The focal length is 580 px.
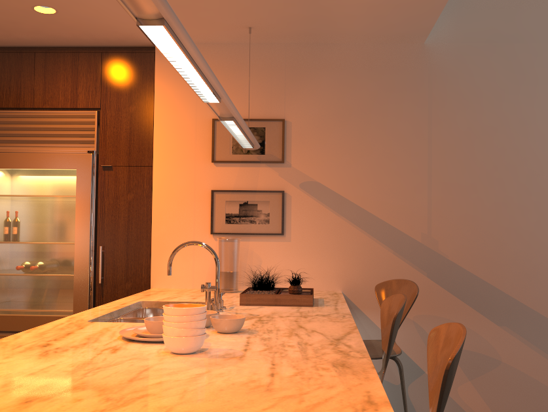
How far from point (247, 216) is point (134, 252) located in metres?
0.82

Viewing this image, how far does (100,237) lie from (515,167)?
286 centimetres

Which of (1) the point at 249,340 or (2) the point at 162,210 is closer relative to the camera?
(1) the point at 249,340

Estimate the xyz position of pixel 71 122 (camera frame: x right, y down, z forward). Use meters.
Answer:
(-1.41, -0.58, 4.11)

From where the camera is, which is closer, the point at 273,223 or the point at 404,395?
the point at 404,395

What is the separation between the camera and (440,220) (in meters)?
3.85

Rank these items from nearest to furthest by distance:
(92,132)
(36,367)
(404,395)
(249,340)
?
(36,367)
(249,340)
(404,395)
(92,132)

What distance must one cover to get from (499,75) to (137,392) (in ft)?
11.0

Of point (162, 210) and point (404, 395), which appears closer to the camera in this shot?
point (404, 395)

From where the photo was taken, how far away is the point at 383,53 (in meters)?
3.93

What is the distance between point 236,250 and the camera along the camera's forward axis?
3718 mm

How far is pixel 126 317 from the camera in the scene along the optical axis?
9.36ft

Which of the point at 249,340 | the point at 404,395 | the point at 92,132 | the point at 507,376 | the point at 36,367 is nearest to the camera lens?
the point at 36,367

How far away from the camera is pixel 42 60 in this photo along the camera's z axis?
4.14 meters

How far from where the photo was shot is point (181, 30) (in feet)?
5.31

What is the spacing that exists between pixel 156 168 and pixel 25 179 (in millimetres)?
935

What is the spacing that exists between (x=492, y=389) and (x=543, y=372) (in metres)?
0.35

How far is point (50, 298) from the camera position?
4057 mm

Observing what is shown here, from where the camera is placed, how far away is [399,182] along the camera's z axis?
12.7 feet

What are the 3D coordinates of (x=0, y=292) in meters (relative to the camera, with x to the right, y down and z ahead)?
(-1.89, 0.60, 4.08)

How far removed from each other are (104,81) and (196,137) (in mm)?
772

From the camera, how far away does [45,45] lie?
415 centimetres

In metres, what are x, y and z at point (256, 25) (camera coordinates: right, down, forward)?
(-0.11, -1.13, 3.65)
